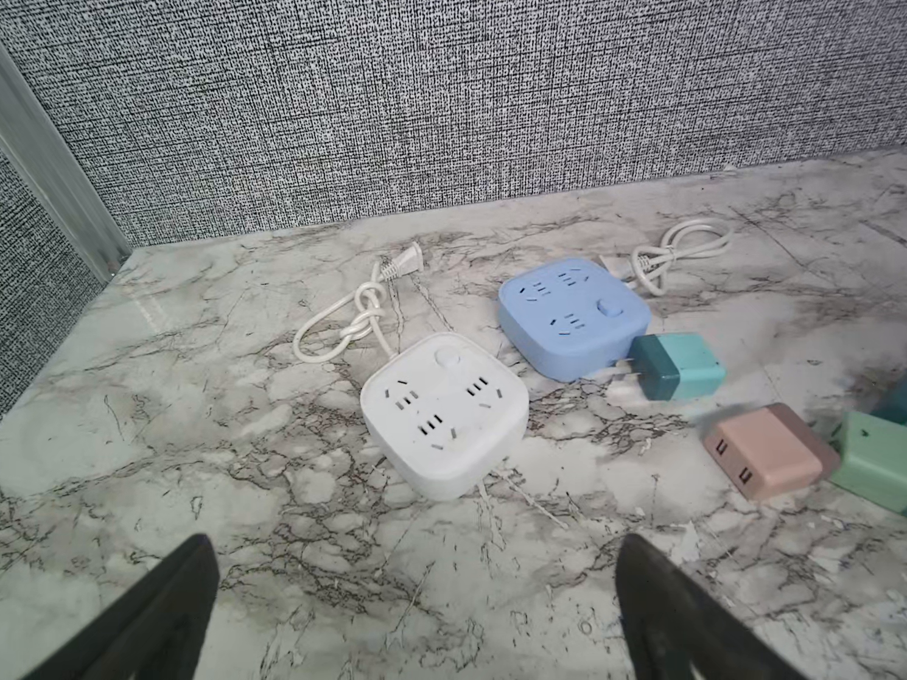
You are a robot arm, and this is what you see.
Input: lateral delta fingertips to the white cube socket
Report lengths in mm. Use a full sentence.
Output: To line the gripper up with the white cube socket, it needs to move 25 mm right.
Input: Do I correct left or right to get aligned with the teal plug seen at x=679, y=369? Use a full sentence.
Output: To reach the teal plug seen at x=679, y=369, the hand has to go right.
Input: The teal plug seen at x=679, y=369: still ahead of the fingertips after they advance 120 mm in the direction they face?
Output: Yes
